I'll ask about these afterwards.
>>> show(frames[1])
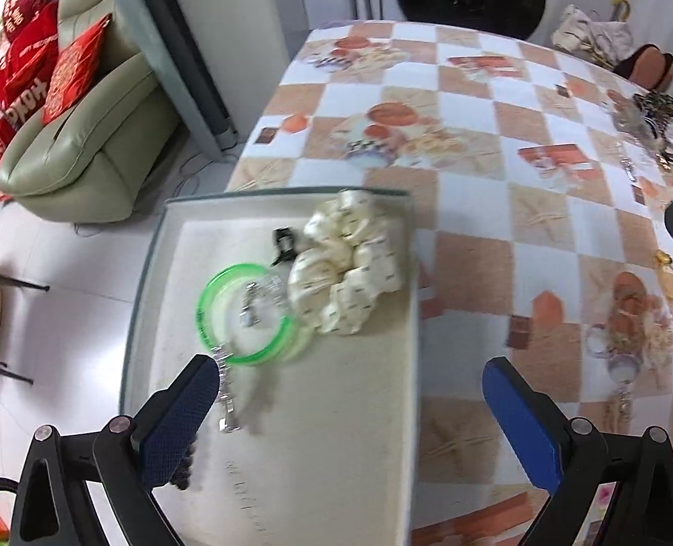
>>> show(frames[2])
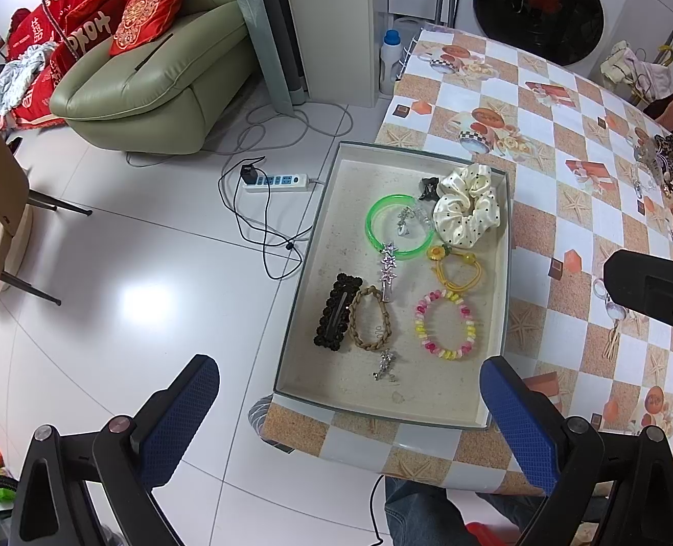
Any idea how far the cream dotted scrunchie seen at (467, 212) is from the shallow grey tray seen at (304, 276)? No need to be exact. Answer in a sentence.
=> In the real scene, the cream dotted scrunchie seen at (467, 212) and the shallow grey tray seen at (304, 276) are separated by 20 centimeters, point to point.
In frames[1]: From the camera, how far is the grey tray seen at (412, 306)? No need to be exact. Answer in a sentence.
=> The distance from the camera to the grey tray seen at (412, 306) is 19 centimeters.
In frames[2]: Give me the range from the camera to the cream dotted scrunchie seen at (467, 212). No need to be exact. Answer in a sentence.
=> Seen from the camera, the cream dotted scrunchie seen at (467, 212) lies at a depth of 34 centimeters.
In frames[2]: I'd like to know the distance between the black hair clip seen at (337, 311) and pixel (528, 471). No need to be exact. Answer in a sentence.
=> In the real scene, the black hair clip seen at (337, 311) and pixel (528, 471) are separated by 26 centimeters, point to point.
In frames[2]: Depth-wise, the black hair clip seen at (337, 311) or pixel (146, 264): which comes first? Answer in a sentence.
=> In the depth comparison of the black hair clip seen at (337, 311) and pixel (146, 264), the closer one is the black hair clip seen at (337, 311).
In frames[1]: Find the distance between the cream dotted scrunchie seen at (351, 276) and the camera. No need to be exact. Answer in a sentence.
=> The estimated depth of the cream dotted scrunchie seen at (351, 276) from the camera is 20 centimeters.
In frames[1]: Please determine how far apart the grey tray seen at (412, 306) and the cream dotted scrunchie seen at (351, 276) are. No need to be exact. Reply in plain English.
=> Straight-line distance, the grey tray seen at (412, 306) to the cream dotted scrunchie seen at (351, 276): 4 centimeters.
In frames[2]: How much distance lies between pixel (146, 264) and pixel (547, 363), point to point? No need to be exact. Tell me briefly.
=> As the crow flies, pixel (146, 264) to pixel (547, 363) is 119 centimeters.
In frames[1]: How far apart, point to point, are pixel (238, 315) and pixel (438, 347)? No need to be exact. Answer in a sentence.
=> Pixel (438, 347) lies at a distance from pixel (238, 315) of about 15 centimeters.
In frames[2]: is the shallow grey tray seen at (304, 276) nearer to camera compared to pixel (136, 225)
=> yes
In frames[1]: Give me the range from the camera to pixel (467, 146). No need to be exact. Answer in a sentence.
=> The estimated depth of pixel (467, 146) from the camera is 27 centimeters.
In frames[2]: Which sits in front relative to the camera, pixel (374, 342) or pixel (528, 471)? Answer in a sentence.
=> Between pixel (374, 342) and pixel (528, 471), the one that comes first in depth is pixel (528, 471).
